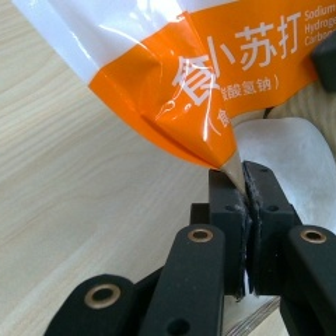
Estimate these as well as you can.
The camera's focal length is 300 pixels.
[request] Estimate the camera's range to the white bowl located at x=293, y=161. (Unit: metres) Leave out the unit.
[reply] 0.102
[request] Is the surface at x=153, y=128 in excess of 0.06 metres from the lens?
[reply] yes
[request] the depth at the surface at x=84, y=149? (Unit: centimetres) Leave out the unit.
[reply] 19.7
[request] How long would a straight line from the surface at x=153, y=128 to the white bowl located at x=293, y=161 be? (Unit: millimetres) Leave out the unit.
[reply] 55
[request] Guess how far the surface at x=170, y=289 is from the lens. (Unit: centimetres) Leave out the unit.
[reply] 5.5
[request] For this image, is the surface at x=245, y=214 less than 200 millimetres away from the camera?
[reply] yes
